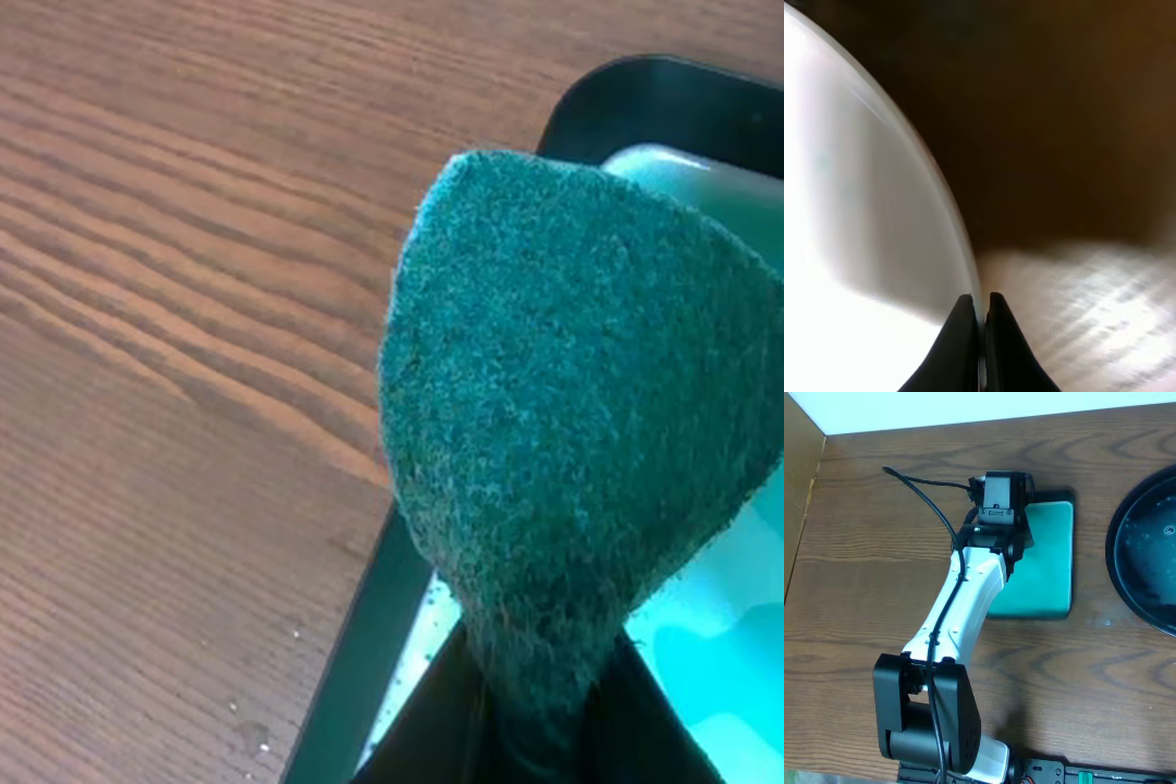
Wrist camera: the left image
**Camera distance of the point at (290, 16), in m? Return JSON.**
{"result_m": 0.281}

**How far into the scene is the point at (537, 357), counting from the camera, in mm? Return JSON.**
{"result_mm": 75}

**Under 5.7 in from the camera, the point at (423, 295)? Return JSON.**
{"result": true}

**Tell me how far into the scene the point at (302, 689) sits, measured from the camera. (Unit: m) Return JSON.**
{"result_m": 0.237}

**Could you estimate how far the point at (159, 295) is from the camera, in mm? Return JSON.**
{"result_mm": 277}

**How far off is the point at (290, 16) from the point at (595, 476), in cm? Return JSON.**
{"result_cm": 25.6}

